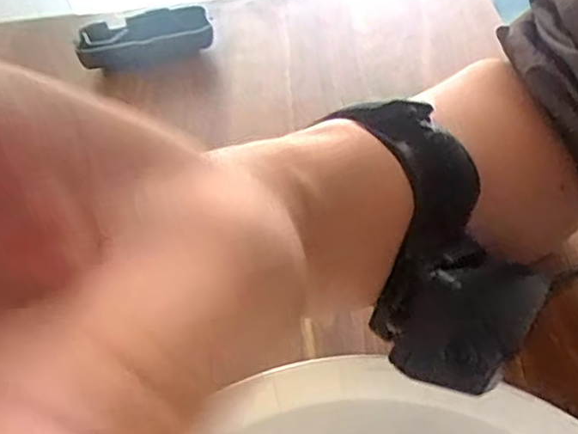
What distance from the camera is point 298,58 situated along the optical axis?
53.4 centimetres

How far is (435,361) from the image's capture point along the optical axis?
0.193 m

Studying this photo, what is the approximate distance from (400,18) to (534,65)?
327 mm

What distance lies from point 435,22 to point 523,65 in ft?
1.034

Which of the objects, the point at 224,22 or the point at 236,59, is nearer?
the point at 236,59

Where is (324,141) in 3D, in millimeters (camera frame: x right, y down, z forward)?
(10, -22, 198)

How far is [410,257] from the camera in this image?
219 millimetres

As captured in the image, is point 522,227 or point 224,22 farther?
point 224,22

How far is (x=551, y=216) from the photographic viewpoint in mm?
292

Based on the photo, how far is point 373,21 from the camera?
0.580 metres

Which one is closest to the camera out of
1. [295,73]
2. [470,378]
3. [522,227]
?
[470,378]

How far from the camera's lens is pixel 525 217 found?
0.290 metres

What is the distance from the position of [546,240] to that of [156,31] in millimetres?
366

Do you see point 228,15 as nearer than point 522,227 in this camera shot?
No

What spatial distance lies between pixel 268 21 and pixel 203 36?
0.073 metres

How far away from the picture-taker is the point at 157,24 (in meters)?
0.541

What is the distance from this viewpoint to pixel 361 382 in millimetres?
248

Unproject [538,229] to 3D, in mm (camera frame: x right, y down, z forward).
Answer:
(110, 6, 292)

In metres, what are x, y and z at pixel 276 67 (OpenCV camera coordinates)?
(-0.009, -0.118, 0.526)

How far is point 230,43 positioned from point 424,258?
0.387m

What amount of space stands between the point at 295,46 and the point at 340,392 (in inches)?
14.19

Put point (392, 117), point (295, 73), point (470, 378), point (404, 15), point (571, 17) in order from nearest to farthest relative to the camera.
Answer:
point (470, 378) → point (392, 117) → point (571, 17) → point (295, 73) → point (404, 15)

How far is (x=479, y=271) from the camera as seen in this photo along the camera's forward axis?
0.226 metres
